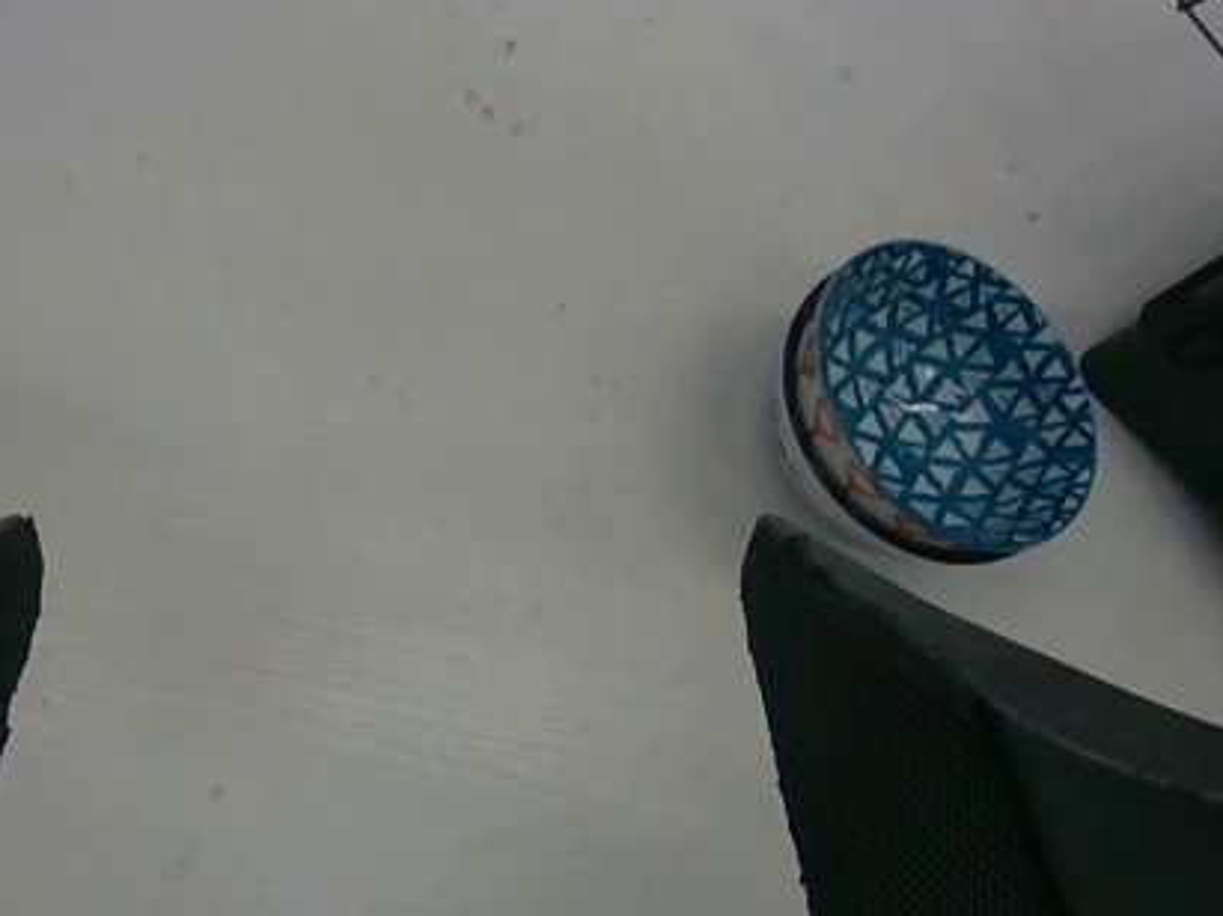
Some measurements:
**I'd like the distance from the camera to the blue-patterned bowl.
(A) 1457 mm (B) 2616 mm (C) 452 mm (D) 812 mm**
C

**With the gripper opened to 200 mm, will the blue-patterned bowl fit between the fingers?
(A) No (B) Yes**
B

